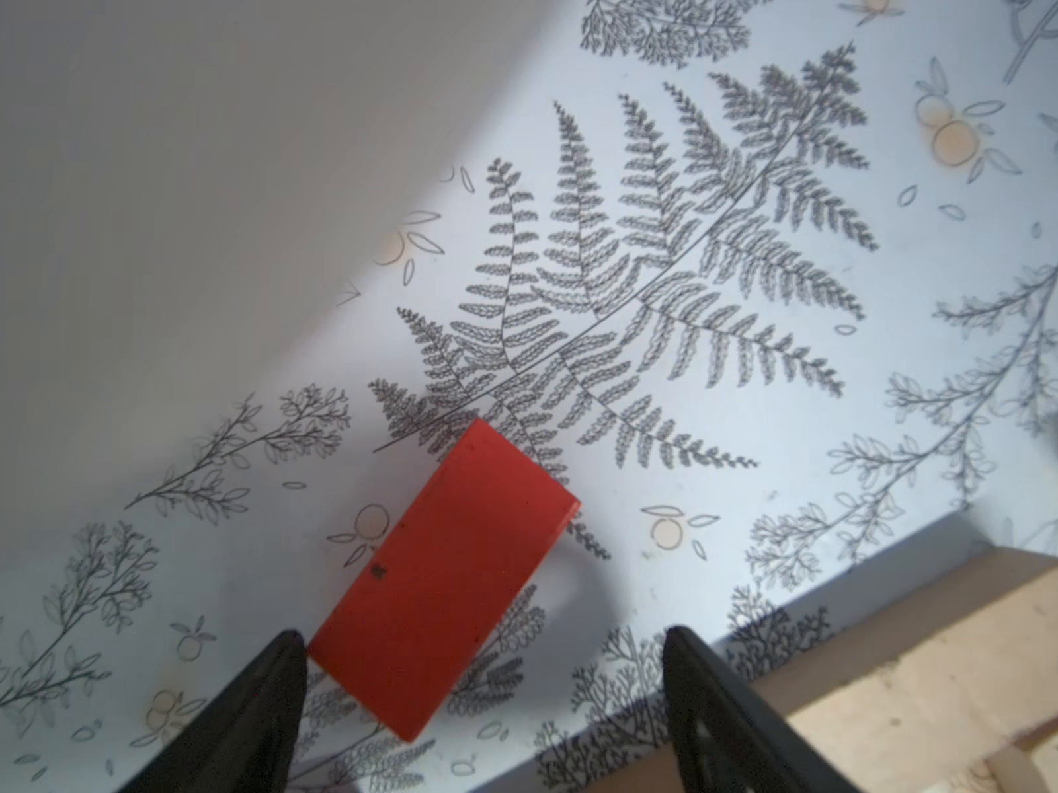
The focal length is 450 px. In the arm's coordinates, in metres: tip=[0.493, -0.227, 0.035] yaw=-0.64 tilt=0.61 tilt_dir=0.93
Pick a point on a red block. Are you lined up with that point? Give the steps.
Red block: pixel (442, 585)
Going straight down, the gripper lands at: (478, 645)
Error right in the picture ~ -0.008 m
Error up in the picture ~ 0.012 m
Picture right, in the arm's axes = (cos(yaw), sin(yaw)) = (cos(-0.64), sin(-0.64)) = (0.802, -0.597)
Picture up, in the arm's axes = (-sin(yaw), cos(yaw)) = (0.597, 0.802)
Move = error right * picture right + error up * picture up = -0.008 * (0.802, -0.597) + 0.012 * (0.597, 0.802) = (0.001, 0.014) m
New position = tip + move = (0.493, -0.227) + (0.001, 0.014) = (0.494, -0.213) m
Length of the move = sqrt(0.001**2 + 0.014**2) = 0.014 m
Lined up (within 0.02 m)? 0.014 < 0.02, so yes
